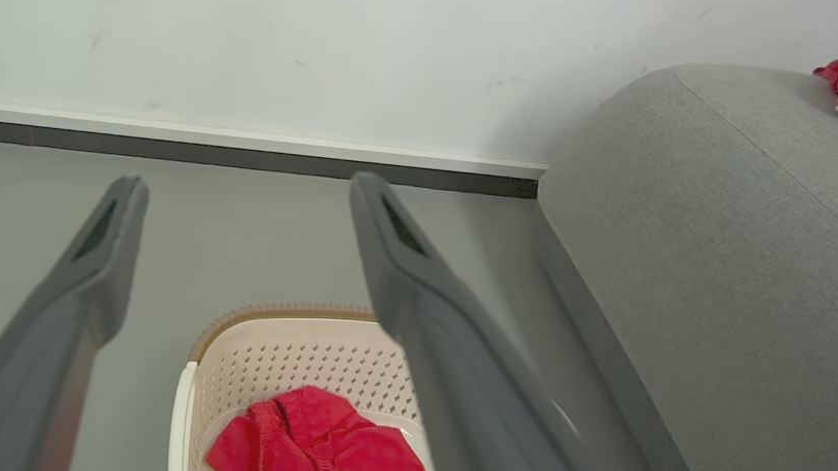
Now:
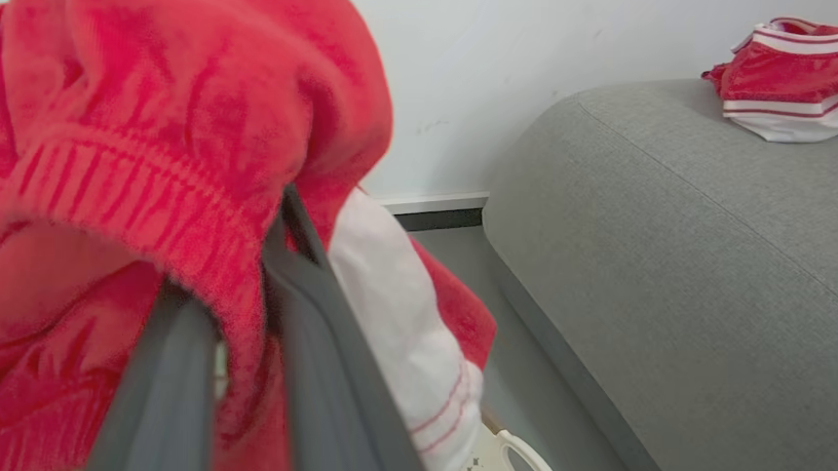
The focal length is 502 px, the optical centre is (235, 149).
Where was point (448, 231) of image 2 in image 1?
[495, 198]
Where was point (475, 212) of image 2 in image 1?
[530, 184]
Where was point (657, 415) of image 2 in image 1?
[691, 403]
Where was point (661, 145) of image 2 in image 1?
[762, 127]
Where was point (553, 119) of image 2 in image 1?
[642, 88]
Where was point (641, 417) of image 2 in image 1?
[672, 403]
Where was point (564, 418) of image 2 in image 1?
[583, 396]
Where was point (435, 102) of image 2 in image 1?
[514, 56]
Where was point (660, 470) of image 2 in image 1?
[680, 459]
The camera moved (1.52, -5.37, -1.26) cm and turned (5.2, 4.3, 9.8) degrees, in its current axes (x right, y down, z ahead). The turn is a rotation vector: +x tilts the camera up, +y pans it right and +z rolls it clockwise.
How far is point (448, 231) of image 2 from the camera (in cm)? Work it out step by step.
In image 1: (495, 198)
Lens distortion: small
With the camera's turn undone = (495, 198) rotated by (-5.2, -4.3, -9.8) degrees = (459, 201)
Shift in y = 201 − 231 = -30 px
Pixels from centre = 201 − 149 = 52 px
Depth = (focal length × move down − pixels from centre × move ahead) / shift = (502 × (-5.37) − 52 × (-1.26)) / (-30) = (-2695.74 − (-65.52)) / (-30) = -2630.22 / (-30) = 87.7 cm
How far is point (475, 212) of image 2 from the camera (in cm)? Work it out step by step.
In image 1: (530, 184)
Lens distortion: small
With the camera's turn undone = (530, 184) rotated by (-5.2, -4.3, -9.8) degrees = (488, 182)
Shift in y = 182 − 212 = -30 px
Pixels from centre = 182 − 149 = 33 px
Depth = (focal length × move down − pixels from centre × move ahead) / shift = (502 × (-5.37) − 33 × (-1.26)) / (-30) = (-2695.74 − (-41.58)) / (-30) = -2654.16 / (-30) = 88.5 cm
